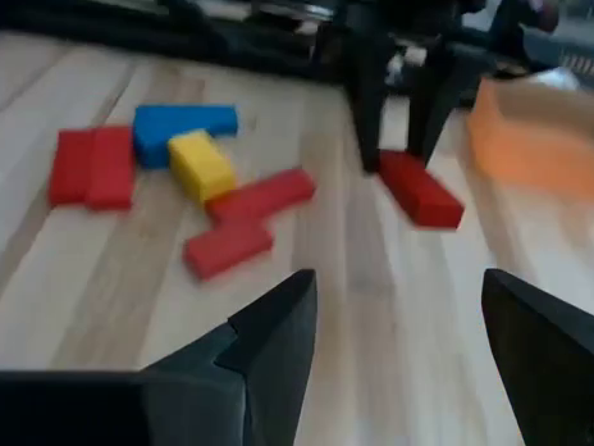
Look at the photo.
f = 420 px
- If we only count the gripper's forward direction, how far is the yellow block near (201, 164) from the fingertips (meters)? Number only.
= 0.225
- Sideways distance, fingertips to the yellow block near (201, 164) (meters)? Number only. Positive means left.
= 0.136
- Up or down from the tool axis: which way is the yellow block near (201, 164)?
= down
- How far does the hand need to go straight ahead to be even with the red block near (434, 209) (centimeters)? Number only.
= 9.1
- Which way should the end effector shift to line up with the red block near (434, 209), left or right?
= right
